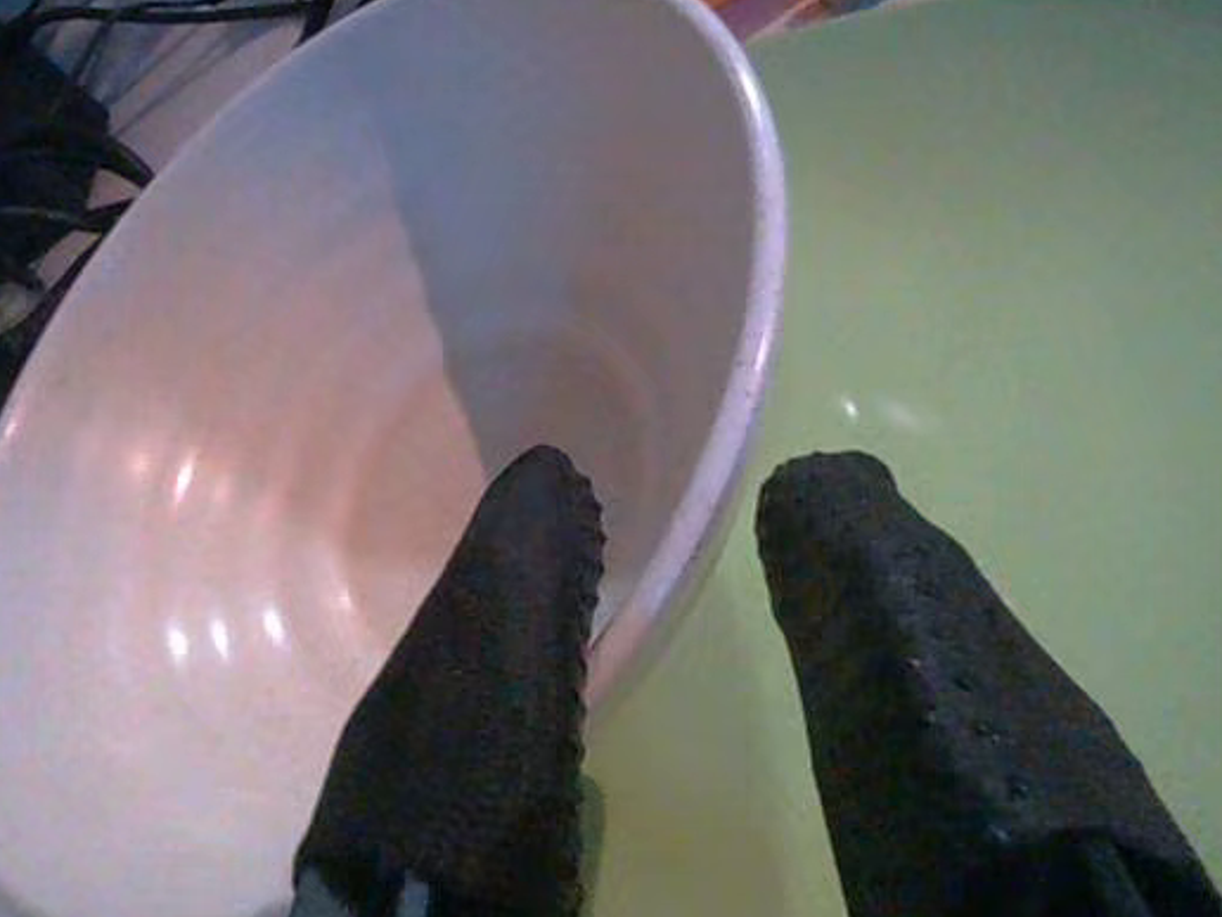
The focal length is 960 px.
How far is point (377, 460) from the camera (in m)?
0.189
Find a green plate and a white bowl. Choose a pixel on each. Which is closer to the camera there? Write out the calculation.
Green plate: pixel (1071, 271), depth ≈ 15.4 cm
White bowl: pixel (477, 235), depth ≈ 17.8 cm
Comparison: 15.4 < 17.8
Closer: green plate
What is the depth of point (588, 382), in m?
0.169
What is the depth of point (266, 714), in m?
0.161
